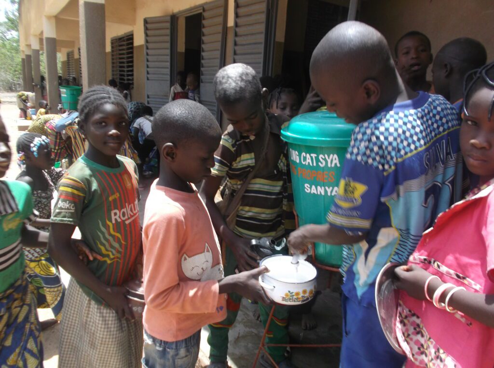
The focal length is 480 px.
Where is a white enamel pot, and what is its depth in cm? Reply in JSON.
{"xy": [288, 280], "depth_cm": 156.5}
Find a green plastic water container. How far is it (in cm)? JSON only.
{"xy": [316, 170], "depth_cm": 161.5}
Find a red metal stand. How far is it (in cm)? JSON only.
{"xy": [270, 318], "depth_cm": 202.7}
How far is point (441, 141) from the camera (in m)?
1.348
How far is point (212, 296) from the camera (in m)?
1.493
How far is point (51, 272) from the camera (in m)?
2.579
